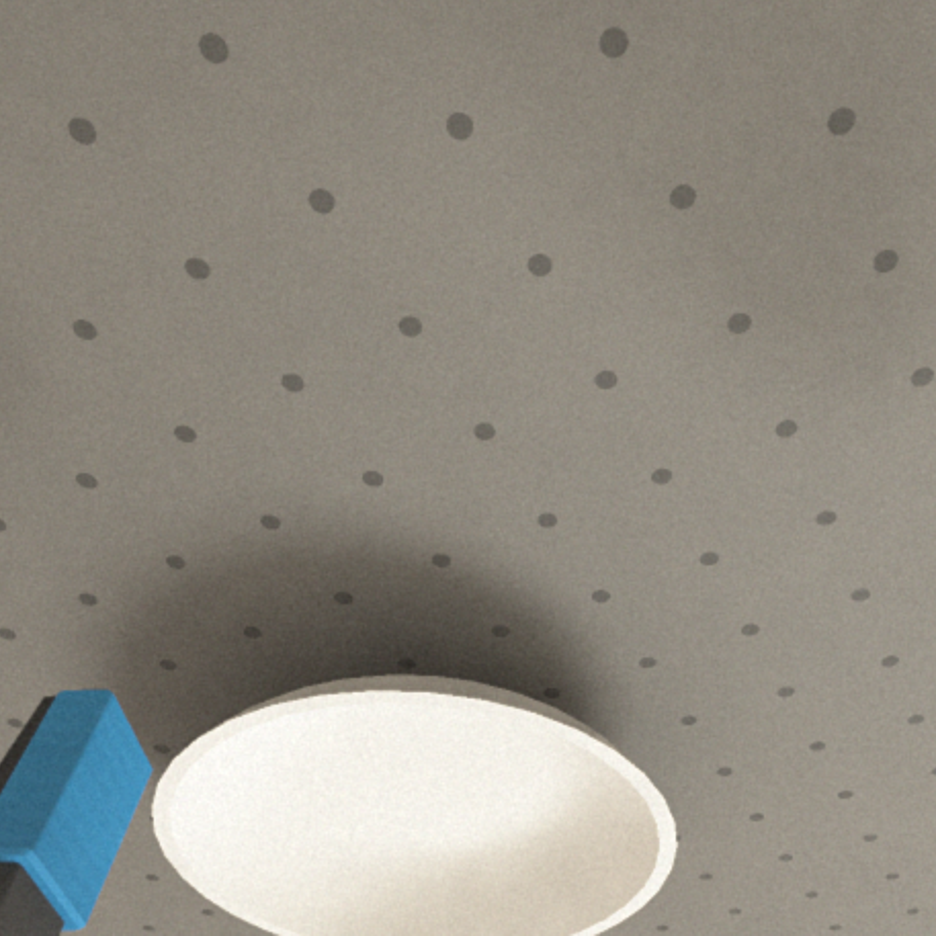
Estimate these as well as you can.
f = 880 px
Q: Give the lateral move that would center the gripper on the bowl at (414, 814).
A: 3.3 cm left
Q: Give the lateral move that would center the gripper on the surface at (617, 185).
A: 0.3 cm right
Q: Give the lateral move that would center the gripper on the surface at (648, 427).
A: 0.9 cm right
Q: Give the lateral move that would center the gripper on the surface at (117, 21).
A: 5.0 cm left
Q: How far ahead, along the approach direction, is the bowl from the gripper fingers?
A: Approx. 3.4 cm
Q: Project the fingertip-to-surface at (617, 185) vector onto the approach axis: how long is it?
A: Approx. 3.6 cm
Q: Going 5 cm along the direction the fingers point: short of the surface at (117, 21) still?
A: No
